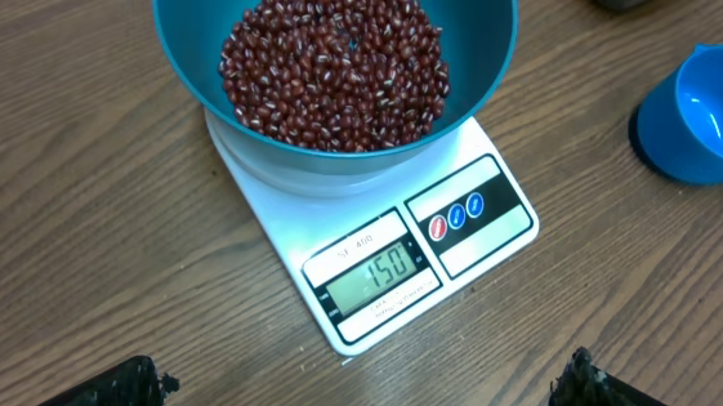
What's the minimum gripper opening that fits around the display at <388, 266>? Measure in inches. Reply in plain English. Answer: The physical width of the display at <388, 266> comes out to 0.8 inches.
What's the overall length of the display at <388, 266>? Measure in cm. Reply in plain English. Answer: The longest measurement of the display at <388, 266> is around 5.2 centimeters.
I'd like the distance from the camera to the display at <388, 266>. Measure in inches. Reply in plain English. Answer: In this image, the depth of the display at <388, 266> is roughly 9.7 inches.
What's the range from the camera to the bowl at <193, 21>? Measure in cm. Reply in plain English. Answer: The bowl at <193, 21> has a depth from the camera of 20.9 centimeters.
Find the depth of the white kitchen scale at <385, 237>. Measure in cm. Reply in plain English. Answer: Along the camera's viewing axis, the white kitchen scale at <385, 237> is 25.0 centimeters out.
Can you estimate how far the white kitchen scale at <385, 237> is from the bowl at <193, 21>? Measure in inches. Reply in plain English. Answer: distance from the bowl at <193, 21> to the white kitchen scale at <385, 237> is roughly 6.0 inches
